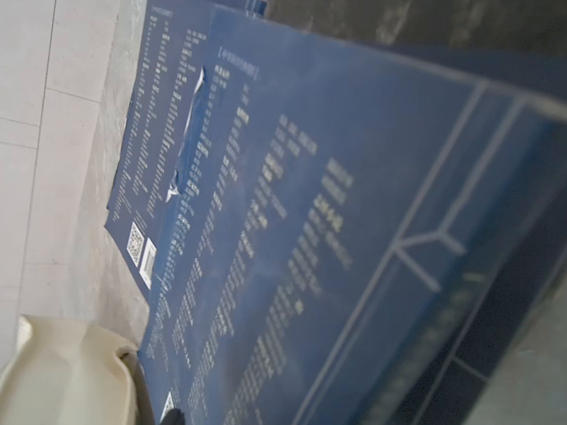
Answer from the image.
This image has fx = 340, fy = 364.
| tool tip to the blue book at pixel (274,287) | 3.4cm. |
